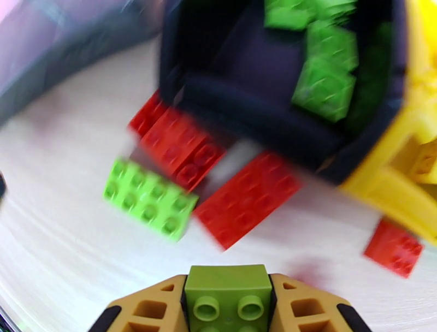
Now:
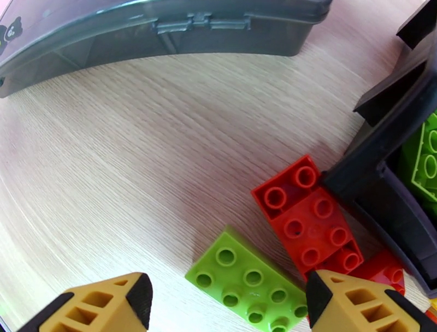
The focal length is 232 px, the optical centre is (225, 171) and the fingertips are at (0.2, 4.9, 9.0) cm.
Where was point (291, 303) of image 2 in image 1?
[171, 200]
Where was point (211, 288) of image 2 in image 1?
[114, 198]
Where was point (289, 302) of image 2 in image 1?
[169, 199]
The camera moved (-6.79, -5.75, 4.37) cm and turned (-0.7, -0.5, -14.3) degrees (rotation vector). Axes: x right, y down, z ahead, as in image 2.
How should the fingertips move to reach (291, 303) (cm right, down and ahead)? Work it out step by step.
In image 1: (171, 200)
Lens distortion: too large to triangulate
Depth ≈ 9.5 cm
Right of the camera ≈ 3.3 cm
Down from the camera ≈ 6.5 cm
Offset = (right, down, depth) − fingertips = (3.3, 6.5, 9.5) − (0.2, 4.9, 9.0) = (3.1, 1.6, 0.5) cm
Between the fingers? maybe
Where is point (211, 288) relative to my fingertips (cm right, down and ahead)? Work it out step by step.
In image 1: (114, 198)
Lens distortion: too large to triangulate
Depth ≈ 9.9 cm
Right of the camera ≈ -0.6 cm
Down from the camera ≈ 5.5 cm
Offset = (right, down, depth) − fingertips = (-0.6, 5.5, 9.9) − (0.2, 4.9, 9.0) = (-0.8, 0.6, 0.9) cm
Between the fingers? maybe
